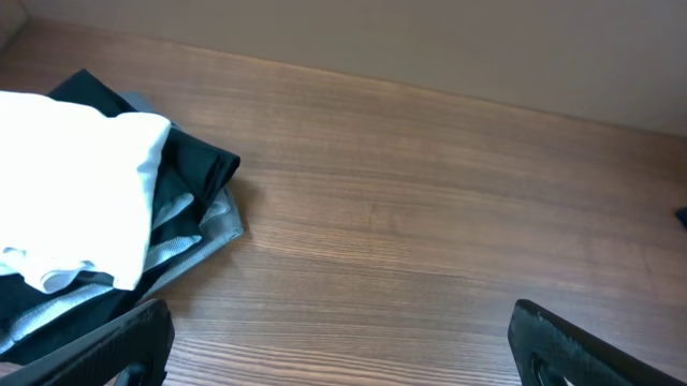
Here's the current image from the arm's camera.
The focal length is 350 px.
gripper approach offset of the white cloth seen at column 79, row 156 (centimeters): 26.1
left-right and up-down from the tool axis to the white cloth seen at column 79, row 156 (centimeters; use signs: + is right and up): -26.9, -4.8
